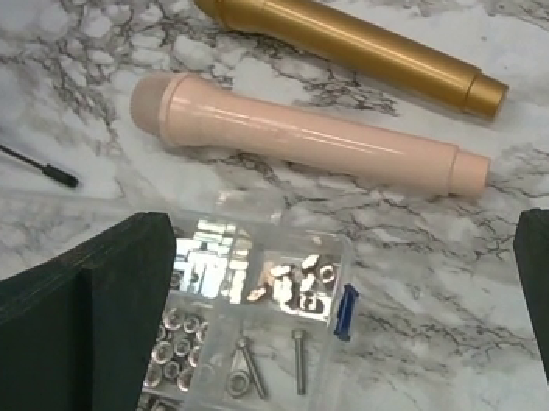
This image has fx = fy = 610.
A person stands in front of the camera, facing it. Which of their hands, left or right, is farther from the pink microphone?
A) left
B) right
A
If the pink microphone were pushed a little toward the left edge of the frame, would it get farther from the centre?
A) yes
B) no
A
